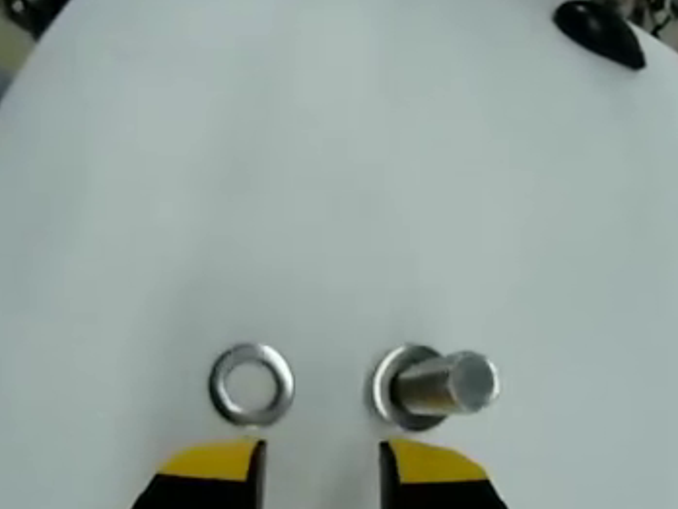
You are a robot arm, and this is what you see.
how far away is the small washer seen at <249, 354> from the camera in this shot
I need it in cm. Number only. 17
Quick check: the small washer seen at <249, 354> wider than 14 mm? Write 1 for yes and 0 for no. 1
